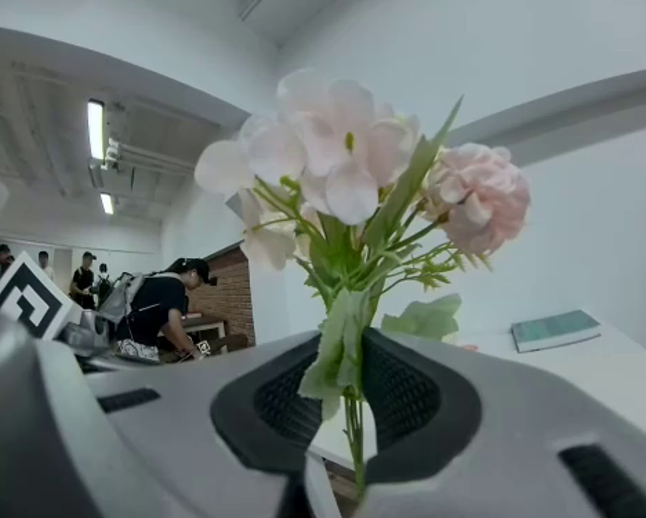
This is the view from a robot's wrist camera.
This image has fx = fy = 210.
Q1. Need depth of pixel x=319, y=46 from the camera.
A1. Its depth is about 999 millimetres.

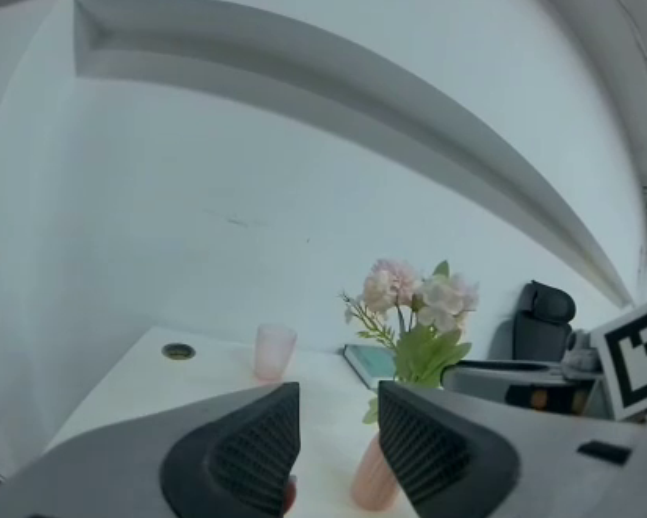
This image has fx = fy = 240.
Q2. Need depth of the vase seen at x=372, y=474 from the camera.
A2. Its depth is about 199 millimetres.

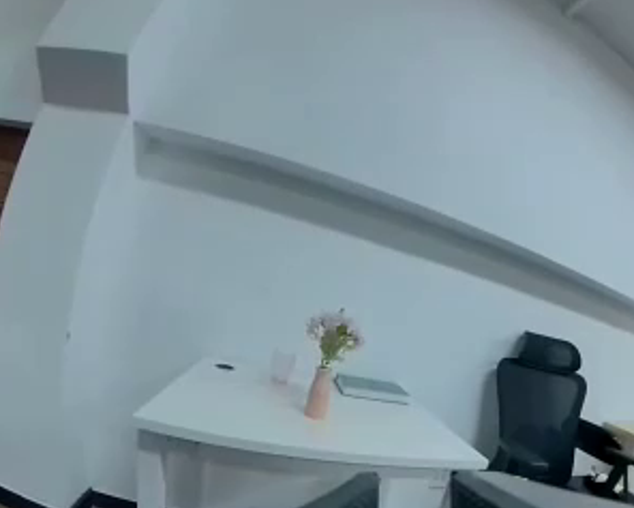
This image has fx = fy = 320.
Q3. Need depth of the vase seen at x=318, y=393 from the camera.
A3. Its depth is about 779 millimetres.

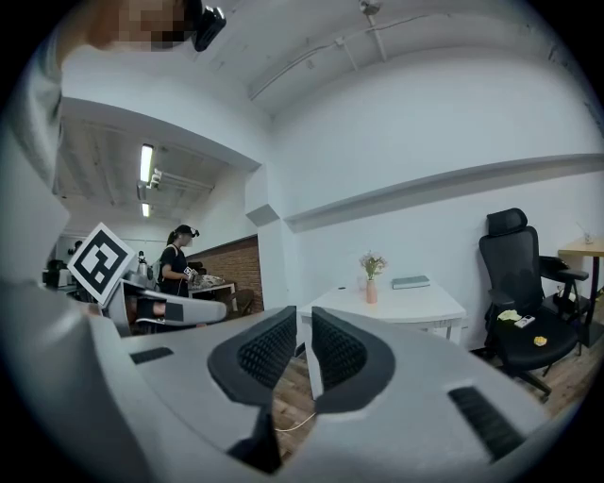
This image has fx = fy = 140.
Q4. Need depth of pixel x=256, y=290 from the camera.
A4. Its depth is about 1974 millimetres.

